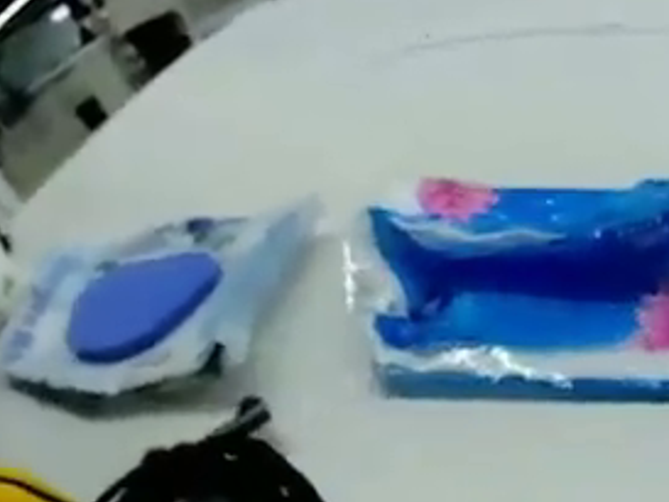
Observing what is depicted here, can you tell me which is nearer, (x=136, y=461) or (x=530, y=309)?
(x=530, y=309)

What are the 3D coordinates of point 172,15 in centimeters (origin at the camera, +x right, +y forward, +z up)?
(-99.5, 306.1, 159.3)

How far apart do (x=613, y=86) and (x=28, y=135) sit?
4.951m

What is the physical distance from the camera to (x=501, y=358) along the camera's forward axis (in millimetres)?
165

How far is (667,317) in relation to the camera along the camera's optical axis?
0.152 meters

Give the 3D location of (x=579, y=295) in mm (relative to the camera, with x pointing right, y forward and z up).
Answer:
(86, 169, -12)

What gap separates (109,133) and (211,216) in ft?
1.504

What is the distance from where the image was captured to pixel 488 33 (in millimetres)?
427

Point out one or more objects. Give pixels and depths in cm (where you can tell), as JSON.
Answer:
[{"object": "blue tissue pack", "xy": [555, 287], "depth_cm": 17.2}, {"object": "blue lid", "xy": [145, 312], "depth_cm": 25.4}, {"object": "cable", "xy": [224, 498]}]

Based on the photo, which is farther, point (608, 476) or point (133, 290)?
point (133, 290)

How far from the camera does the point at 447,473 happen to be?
0.144 metres

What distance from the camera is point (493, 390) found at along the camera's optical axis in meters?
0.161

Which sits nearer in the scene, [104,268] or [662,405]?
[662,405]

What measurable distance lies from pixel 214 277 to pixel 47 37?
4.676 metres

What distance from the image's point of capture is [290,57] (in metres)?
0.585

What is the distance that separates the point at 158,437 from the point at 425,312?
4.79 inches

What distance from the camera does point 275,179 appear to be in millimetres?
338

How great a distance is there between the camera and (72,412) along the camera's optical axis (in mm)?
236
